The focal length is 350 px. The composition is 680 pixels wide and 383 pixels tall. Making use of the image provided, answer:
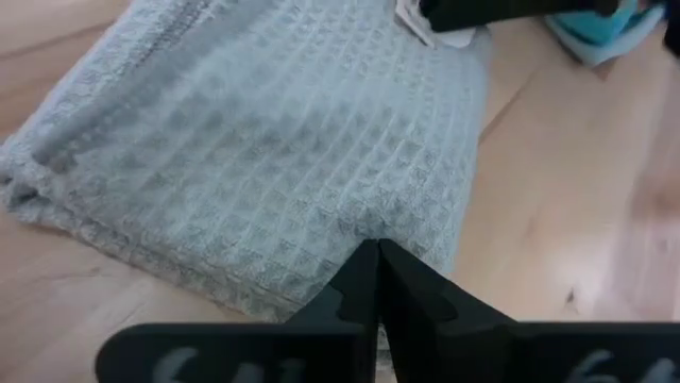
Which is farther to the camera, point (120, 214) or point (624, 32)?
point (624, 32)

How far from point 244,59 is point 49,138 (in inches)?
2.46

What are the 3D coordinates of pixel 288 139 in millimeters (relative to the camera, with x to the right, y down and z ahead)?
(-18, -18, 115)

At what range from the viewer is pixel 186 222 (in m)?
0.094

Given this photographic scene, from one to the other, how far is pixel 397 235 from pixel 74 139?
0.320 feet

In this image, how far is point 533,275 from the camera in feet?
0.473

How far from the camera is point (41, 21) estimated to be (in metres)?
0.105

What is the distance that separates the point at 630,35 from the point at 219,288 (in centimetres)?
29.9

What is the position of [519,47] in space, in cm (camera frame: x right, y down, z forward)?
(11.0, -9.2, 21.2)

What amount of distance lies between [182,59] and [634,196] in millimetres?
242

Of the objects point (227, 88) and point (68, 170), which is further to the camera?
point (227, 88)

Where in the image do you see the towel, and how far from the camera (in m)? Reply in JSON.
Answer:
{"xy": [277, 138], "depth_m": 0.114}

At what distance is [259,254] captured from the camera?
96 mm

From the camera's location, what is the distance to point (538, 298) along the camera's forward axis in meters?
0.140

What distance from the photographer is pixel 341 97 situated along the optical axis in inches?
5.16

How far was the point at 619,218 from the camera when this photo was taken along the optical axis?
0.601 ft

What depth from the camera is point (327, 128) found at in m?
0.123
